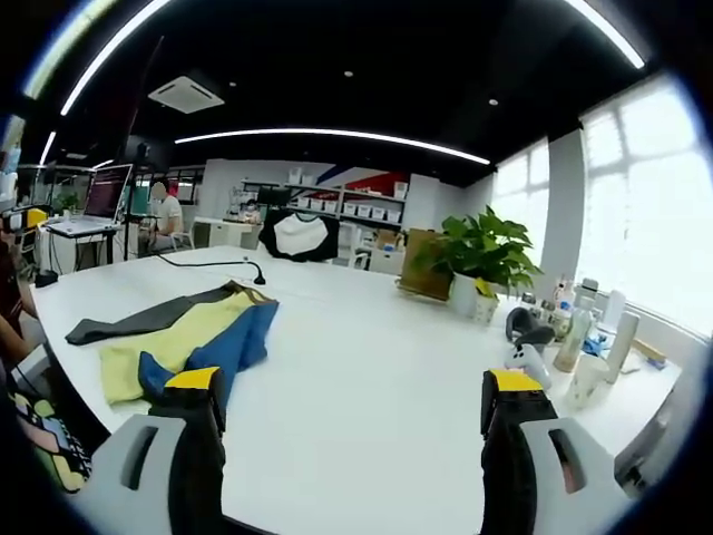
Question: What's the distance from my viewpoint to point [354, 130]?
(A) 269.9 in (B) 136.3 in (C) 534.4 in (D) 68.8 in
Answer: (B) 136.3 in

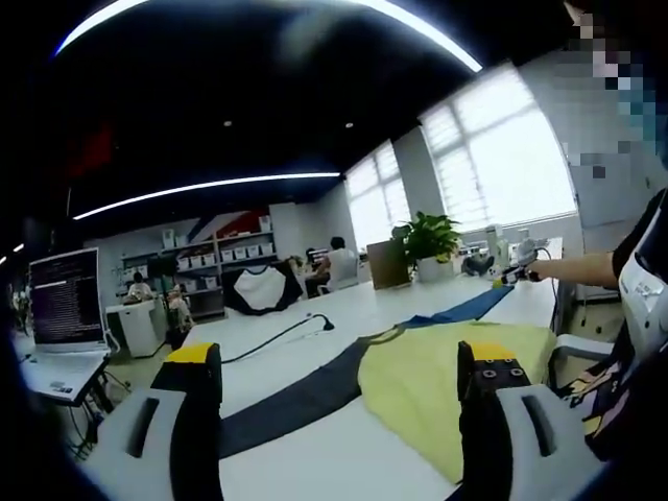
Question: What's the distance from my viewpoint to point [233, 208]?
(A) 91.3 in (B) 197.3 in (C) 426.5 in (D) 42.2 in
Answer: (B) 197.3 in

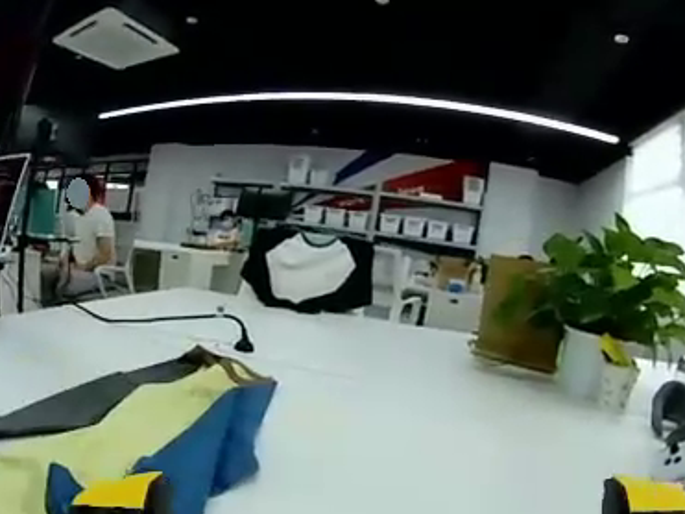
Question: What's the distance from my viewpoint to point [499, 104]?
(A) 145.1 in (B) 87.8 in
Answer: (A) 145.1 in

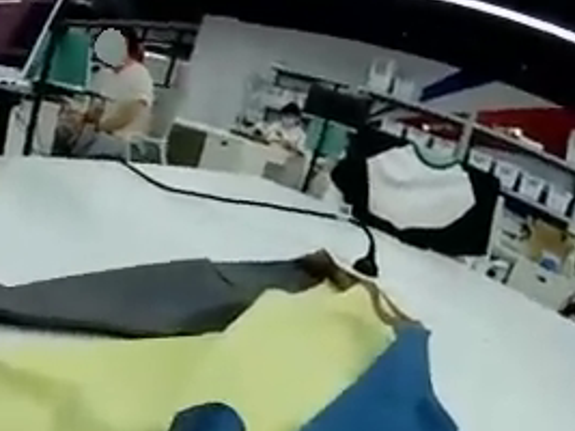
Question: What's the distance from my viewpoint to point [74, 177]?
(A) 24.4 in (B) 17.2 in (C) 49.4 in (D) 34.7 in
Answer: (A) 24.4 in

